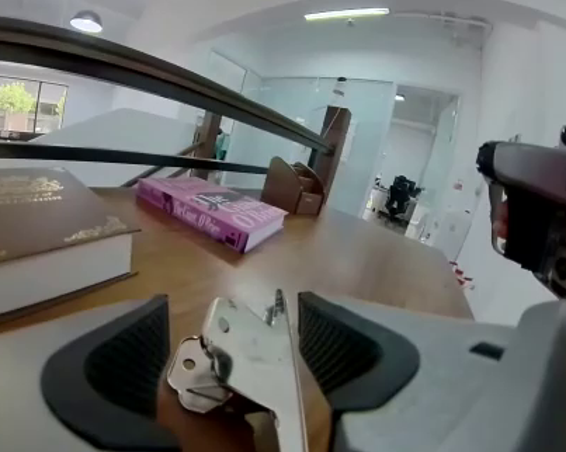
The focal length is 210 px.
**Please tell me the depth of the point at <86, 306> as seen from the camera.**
About 11.0 cm

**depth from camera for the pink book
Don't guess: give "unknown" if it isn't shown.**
About 29.2 cm

